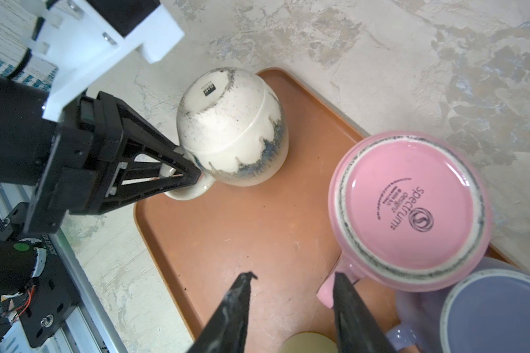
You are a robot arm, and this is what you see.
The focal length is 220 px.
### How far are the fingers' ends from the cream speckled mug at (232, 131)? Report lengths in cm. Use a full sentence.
From the end effector fingertips to the cream speckled mug at (232, 131) it is 12.5 centimeters.

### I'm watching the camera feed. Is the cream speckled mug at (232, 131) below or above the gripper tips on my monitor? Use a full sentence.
In the 2D image, the cream speckled mug at (232, 131) is above the gripper tips.

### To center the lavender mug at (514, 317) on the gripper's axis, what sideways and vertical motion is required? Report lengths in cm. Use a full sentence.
To center the lavender mug at (514, 317) on the tool axis, the gripper moves 12.4 centimeters to the right and 4.0 centimeters down.

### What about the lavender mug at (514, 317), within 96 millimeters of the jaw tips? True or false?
False

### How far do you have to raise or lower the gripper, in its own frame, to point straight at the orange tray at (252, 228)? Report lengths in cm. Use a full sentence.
For the arm to point straight at the orange tray at (252, 228), its up/down shift in the gripper's frame is 9.3 centimeters down.

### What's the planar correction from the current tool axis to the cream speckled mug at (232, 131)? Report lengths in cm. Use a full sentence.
The alignment correction needed for the cream speckled mug at (232, 131) in the tool frame is 4.7 centimeters to the left and 2.6 centimeters up.

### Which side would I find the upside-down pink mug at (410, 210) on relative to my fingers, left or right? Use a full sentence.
To reach the upside-down pink mug at (410, 210), the hand has to go right.

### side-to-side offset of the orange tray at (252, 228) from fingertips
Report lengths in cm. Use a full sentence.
For the fingers to line up with the orange tray at (252, 228), the hand should shift 4.2 centimeters to the left.

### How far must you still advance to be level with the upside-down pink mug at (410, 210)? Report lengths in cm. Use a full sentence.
The forward offset of the upside-down pink mug at (410, 210) from the gripper's fingertips along the tool axis is 3.8 centimeters.

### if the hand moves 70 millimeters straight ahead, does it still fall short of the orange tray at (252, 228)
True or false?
True

